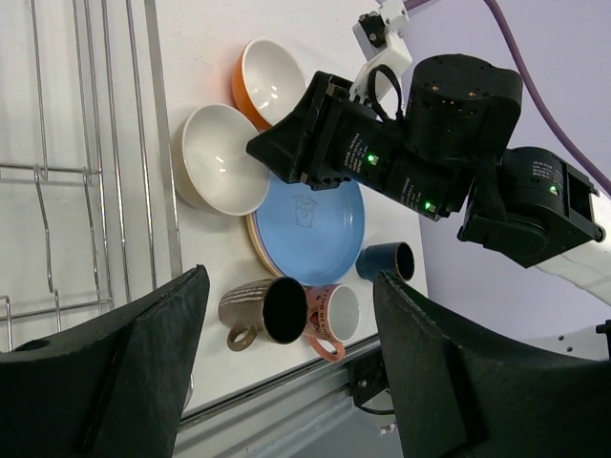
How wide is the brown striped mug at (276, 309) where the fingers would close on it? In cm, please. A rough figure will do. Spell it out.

six centimetres

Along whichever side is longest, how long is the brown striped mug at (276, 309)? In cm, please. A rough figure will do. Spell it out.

ten centimetres

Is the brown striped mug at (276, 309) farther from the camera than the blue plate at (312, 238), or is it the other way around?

the blue plate

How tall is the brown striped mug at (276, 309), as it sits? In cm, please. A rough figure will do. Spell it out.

nine centimetres

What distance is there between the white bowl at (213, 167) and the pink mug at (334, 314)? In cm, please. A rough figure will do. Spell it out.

twenty-three centimetres

